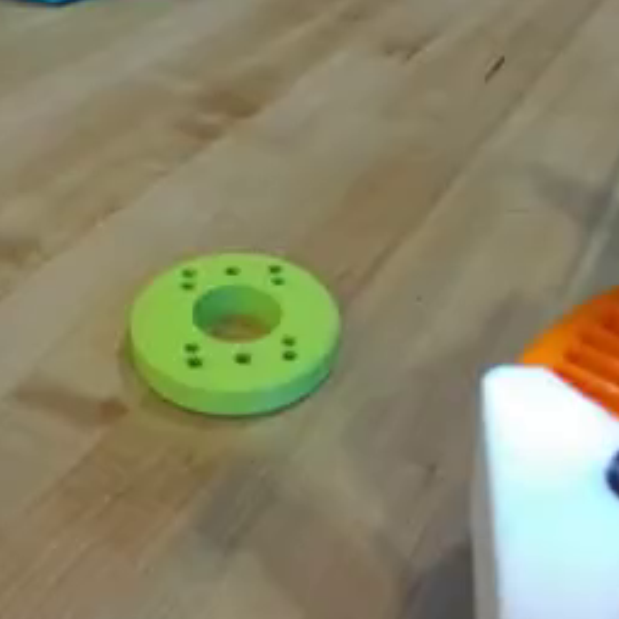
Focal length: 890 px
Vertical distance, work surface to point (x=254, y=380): 0.018 m
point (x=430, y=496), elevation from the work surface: 0.000 m
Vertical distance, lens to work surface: 0.281 m
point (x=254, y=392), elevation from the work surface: 0.015 m
